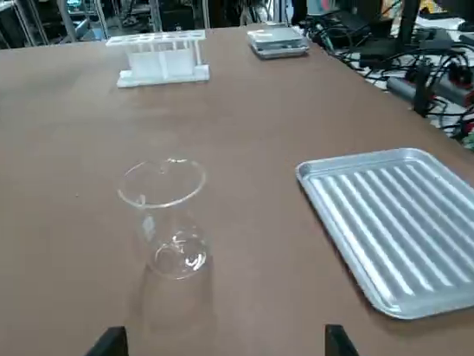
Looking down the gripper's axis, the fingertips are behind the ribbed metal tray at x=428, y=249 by 19.9 centimetres.
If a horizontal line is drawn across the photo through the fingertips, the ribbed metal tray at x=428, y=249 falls above it.
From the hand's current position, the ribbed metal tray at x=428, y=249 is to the right.
